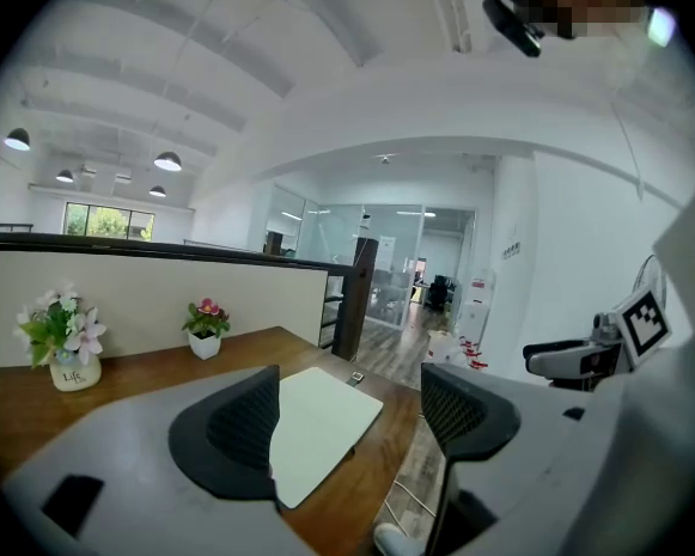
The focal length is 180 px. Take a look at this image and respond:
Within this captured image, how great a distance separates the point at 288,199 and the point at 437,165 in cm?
301.5

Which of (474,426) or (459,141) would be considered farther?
(459,141)

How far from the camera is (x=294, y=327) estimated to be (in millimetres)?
801

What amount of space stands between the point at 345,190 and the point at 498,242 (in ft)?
10.137

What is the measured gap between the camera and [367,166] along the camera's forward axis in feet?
11.141

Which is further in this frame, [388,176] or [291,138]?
[388,176]

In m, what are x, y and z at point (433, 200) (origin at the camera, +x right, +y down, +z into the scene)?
(1.512, -1.378, 2.839)

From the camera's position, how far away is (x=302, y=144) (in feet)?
6.187

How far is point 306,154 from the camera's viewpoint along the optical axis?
1835mm

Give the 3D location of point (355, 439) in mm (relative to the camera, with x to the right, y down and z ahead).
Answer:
(13, 287, 255)

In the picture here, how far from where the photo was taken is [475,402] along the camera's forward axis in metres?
0.045

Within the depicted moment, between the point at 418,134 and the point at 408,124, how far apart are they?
150mm

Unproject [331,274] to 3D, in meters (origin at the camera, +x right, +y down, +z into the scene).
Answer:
(-0.094, -0.022, 1.087)

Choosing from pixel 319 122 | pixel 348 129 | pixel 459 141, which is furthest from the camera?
pixel 319 122

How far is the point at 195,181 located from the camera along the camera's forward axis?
11.659 ft

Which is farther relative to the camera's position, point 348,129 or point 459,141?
point 348,129

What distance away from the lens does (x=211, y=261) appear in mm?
459

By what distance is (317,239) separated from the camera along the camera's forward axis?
421.9 centimetres

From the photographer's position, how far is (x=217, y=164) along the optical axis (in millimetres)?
3462

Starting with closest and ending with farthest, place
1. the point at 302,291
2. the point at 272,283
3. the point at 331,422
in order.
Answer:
the point at 331,422 → the point at 272,283 → the point at 302,291

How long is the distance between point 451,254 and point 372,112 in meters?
3.516

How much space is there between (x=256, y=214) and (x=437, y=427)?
356.3 cm

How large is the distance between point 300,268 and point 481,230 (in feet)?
9.777
